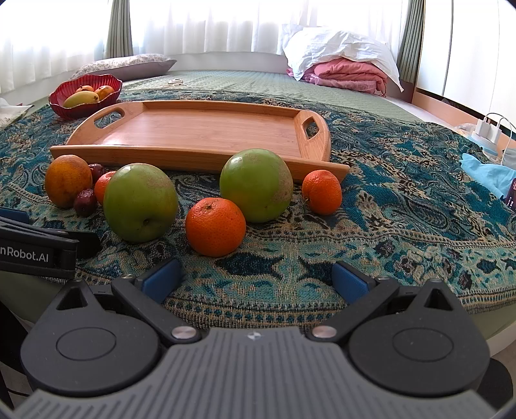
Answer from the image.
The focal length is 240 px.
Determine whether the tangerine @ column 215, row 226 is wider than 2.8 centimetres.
Yes
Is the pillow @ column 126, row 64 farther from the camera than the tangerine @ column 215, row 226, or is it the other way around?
pillow
